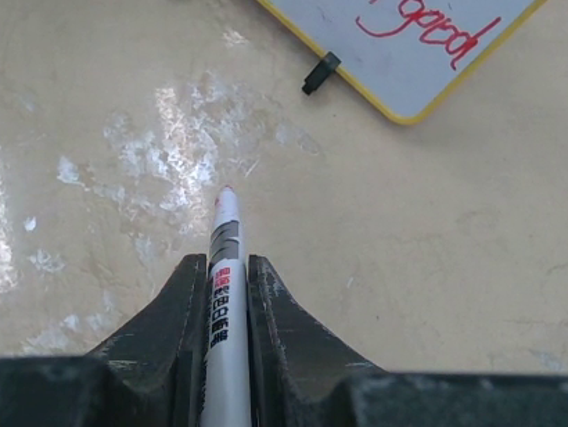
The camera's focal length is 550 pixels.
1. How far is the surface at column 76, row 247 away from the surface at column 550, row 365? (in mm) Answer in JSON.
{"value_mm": 358}
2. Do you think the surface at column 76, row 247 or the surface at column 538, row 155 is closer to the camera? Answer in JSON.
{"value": "surface at column 76, row 247"}
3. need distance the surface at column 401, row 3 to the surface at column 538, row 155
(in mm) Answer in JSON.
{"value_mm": 180}
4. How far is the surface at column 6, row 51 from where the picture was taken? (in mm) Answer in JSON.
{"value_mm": 415}
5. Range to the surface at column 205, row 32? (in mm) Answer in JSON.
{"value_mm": 459}
